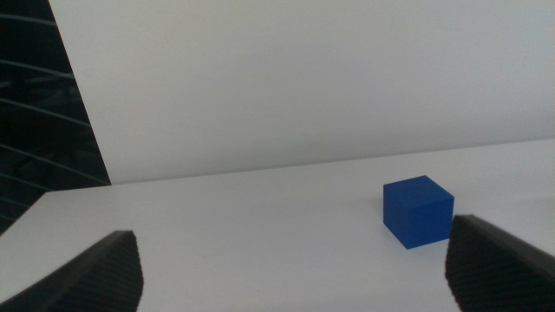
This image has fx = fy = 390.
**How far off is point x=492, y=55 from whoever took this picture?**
around 59.1 cm

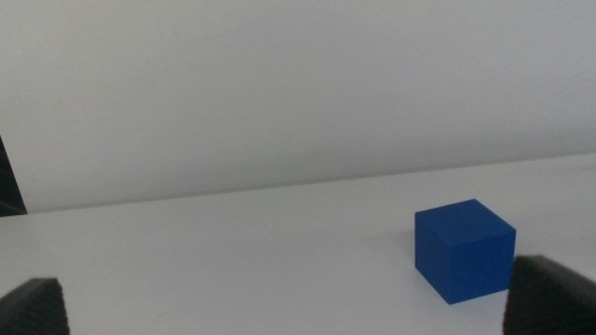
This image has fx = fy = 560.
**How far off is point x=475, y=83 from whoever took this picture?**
around 62.6 cm

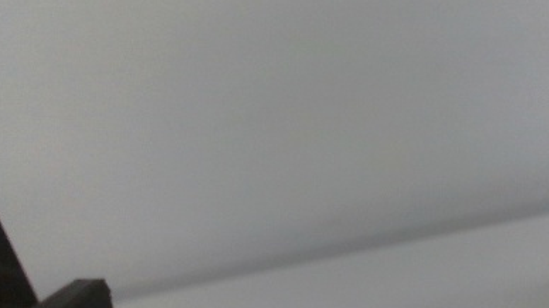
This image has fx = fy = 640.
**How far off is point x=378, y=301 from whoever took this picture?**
around 62.9 cm

